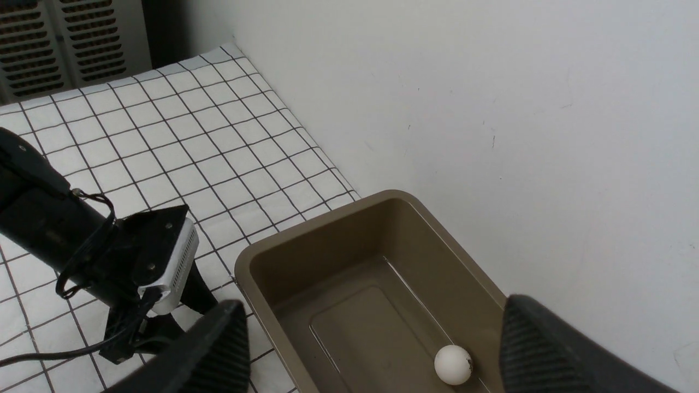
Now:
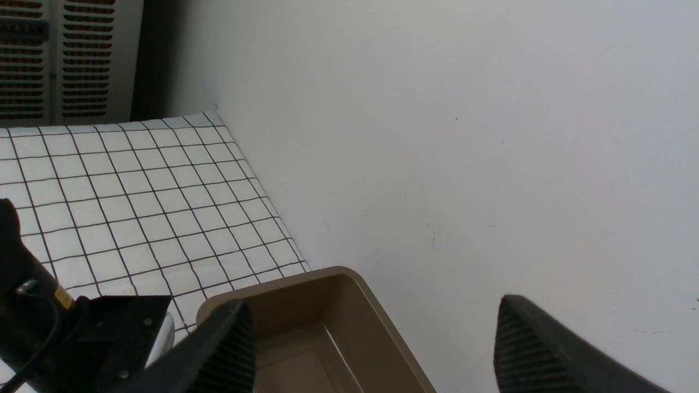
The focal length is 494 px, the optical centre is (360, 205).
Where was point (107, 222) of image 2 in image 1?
[134, 183]
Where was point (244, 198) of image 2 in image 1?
[278, 133]
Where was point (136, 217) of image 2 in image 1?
[165, 172]
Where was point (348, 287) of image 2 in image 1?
[403, 212]
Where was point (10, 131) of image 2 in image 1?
[22, 104]
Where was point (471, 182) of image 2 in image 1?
[532, 52]
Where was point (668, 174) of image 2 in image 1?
out of view
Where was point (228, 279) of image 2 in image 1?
[272, 223]
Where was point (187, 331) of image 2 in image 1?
[235, 284]
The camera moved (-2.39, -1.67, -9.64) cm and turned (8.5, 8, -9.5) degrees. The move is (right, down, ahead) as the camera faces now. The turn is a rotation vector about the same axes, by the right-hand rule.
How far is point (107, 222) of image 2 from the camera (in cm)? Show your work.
Same point in image 1: (134, 183)
Lens distortion: small
Corrected for the turn = (134, 183) rotated by (-8.5, -8, 9.5) degrees = (46, 211)
Disparity in x = 46 - 107 = -61 px
Pixels from centre = 46 - 360 = -314 px
Depth = (focal length * move right - pixels from centre * move ahead) / disparity = (494 * (-2.39) - (-314) * (-9.64)) / (-61) = (-1180.66 - 3026.96) / (-61) = -4207.62 / (-61) = 69.0 cm
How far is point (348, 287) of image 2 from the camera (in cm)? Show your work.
Same point in image 1: (403, 212)
Lens distortion: small
Corrected for the turn = (403, 212) rotated by (-8.5, -8, 9.5) degrees = (326, 287)
Disparity in x = 326 - 348 = -22 px
Pixels from centre = 326 - 360 = -34 px
Depth = (focal length * move right - pixels from centre * move ahead) / disparity = (494 * (-2.39) - (-34) * (-9.64)) / (-22) = (-1180.66 - 327.76) / (-22) = -1508.42 / (-22) = 68.6 cm
